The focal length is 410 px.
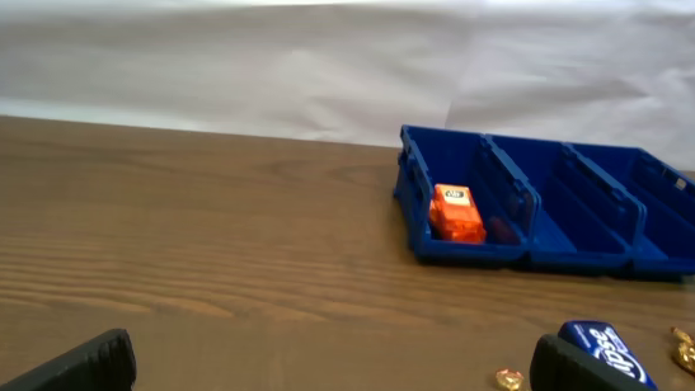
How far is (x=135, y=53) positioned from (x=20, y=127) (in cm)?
19.2

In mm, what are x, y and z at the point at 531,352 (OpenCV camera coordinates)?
(143, 122, 324)

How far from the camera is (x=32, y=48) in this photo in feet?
1.751

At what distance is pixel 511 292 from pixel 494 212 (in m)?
0.088

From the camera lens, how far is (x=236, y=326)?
30.6 cm

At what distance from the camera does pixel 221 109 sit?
1.943 ft

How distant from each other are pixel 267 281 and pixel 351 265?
0.081m

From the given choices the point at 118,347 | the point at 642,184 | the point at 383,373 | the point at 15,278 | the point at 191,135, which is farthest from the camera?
the point at 191,135

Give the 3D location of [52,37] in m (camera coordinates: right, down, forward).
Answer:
(-0.394, -0.211, 0.529)

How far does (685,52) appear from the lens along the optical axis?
23.29 inches

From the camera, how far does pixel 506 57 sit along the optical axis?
57.1 cm

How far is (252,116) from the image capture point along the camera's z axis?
0.599m

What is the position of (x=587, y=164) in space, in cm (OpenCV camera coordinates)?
(25.4, -3.3, 45.1)

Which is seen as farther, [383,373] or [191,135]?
[191,135]

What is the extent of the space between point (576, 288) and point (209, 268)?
342mm

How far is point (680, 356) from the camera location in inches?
13.04

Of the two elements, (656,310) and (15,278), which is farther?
(656,310)

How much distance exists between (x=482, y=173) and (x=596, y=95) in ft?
0.907

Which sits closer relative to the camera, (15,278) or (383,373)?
(383,373)

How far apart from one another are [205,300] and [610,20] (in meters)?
0.599

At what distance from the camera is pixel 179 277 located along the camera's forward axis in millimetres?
343

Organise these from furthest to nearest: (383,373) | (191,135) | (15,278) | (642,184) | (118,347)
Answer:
(191,135) > (642,184) > (15,278) > (383,373) > (118,347)

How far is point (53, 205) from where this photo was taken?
406 mm
